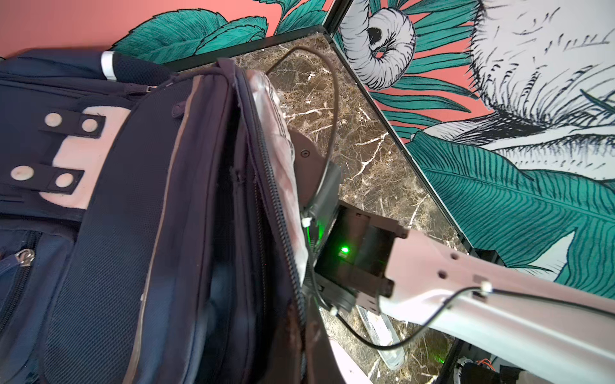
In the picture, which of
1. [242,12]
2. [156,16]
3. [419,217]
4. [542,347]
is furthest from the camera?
[419,217]

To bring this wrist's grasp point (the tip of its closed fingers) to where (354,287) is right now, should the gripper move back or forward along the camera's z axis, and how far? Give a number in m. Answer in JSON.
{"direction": "forward", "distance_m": 0.084}

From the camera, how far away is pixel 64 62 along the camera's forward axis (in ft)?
0.889

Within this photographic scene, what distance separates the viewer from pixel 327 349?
66mm

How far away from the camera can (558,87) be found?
1.196ft

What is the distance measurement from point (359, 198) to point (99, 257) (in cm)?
40.5

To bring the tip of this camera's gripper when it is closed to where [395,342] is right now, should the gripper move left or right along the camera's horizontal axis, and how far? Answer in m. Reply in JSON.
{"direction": "right", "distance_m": 0.165}

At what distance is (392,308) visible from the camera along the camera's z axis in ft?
0.535

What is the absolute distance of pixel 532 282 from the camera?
144 millimetres

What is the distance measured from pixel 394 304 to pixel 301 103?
40.4 cm

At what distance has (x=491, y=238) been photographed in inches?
22.37

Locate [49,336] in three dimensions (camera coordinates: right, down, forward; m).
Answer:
(-0.161, 0.090, 0.137)

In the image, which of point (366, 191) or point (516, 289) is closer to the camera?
point (516, 289)

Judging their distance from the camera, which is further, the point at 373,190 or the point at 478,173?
the point at 478,173

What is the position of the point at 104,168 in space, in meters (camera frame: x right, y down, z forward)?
(-0.164, -0.014, 0.179)

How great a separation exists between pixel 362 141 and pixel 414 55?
8.79 inches

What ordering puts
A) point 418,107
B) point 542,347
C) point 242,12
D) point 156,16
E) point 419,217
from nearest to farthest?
point 542,347 → point 156,16 → point 242,12 → point 419,217 → point 418,107

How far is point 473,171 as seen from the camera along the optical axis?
0.524m

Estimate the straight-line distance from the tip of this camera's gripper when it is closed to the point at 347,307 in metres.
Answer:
0.116

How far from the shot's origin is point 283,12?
484 mm

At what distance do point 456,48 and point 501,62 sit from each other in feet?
0.274

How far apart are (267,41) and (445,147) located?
496mm

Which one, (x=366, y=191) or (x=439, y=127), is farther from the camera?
(x=439, y=127)

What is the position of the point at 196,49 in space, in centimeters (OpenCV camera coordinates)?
(-20.6, -24.9, 41.9)

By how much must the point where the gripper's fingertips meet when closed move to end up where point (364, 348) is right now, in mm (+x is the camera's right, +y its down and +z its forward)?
(108, 212, 277)

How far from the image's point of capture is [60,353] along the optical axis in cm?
13.1

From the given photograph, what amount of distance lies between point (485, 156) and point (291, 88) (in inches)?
18.26
